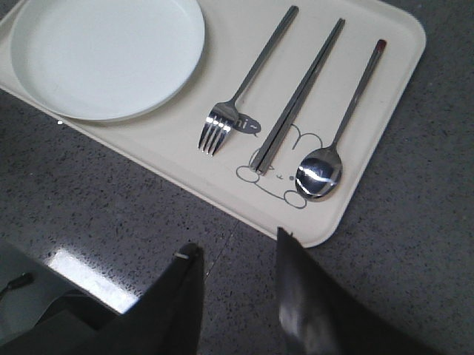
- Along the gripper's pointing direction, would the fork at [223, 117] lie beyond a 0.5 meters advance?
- No.
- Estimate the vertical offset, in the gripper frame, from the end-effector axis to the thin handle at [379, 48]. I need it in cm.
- The up/down move of the end effector in its own frame that lines it up with the thin handle at [379, 48] is 5.5 centimeters up.
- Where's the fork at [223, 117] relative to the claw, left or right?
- left
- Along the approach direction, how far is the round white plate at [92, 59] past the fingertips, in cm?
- Close to 27.7 centimeters.
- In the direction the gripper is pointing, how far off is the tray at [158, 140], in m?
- 0.222 meters in the pointing direction.
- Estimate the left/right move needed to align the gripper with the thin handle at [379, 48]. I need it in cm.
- For the thin handle at [379, 48]: 13.8 centimeters to the right.
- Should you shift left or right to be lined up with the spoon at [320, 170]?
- Easy: right.
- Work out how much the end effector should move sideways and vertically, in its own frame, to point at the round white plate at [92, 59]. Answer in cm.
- The in-plane displacement from the gripper axis to the round white plate at [92, 59] amounts to 14.5 centimeters to the left and 4.5 centimeters up.
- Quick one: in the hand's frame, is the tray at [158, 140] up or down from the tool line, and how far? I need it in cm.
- In the gripper's frame, the vertical correction needed to align with the tray at [158, 140] is 2.1 centimeters down.
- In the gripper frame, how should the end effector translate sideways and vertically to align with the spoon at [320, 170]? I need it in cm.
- The alignment correction needed for the spoon at [320, 170] in the gripper's frame is 6.8 centimeters to the right and 3.9 centimeters down.
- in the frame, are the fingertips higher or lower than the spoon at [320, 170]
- The fingertips are lower in the frame.
